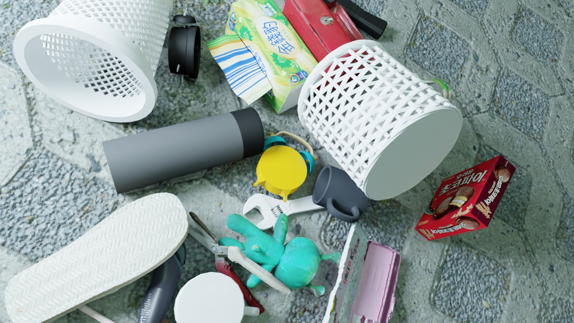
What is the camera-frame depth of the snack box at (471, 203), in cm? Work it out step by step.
Opposite edges: (415, 229), (514, 167)
Real size across the line of sight ~ 21.0 cm
Size in the image = sqrt((514 - 415)**2 + (229 - 167)**2) = 117 px
Focal length ~ 410 px
Distance = focal length * real size / size in the image = 410 * 21.0 / 117 = 73.6 cm
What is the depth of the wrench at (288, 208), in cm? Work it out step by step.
Opposite edges: (242, 214), (323, 207)
Real size across the line of sight ~ 14.5 cm
Size in the image = sqrt((323 - 242)**2 + (214 - 207)**2) = 81 px
Distance = focal length * real size / size in the image = 410 * 14.5 / 81 = 73.4 cm
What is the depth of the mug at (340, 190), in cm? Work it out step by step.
Opposite edges: (316, 179), (364, 210)
Real size across the line of sight ~ 9.6 cm
Size in the image = sqrt((364 - 316)**2 + (210 - 179)**2) = 57 px
Distance = focal length * real size / size in the image = 410 * 9.6 / 57 = 69.1 cm
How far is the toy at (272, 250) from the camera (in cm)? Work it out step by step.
Opposite edges: (227, 225), (324, 288)
Real size across the line of sight ~ 18.3 cm
Size in the image = sqrt((324 - 227)**2 + (288 - 225)**2) = 116 px
Distance = focal length * real size / size in the image = 410 * 18.3 / 116 = 64.7 cm
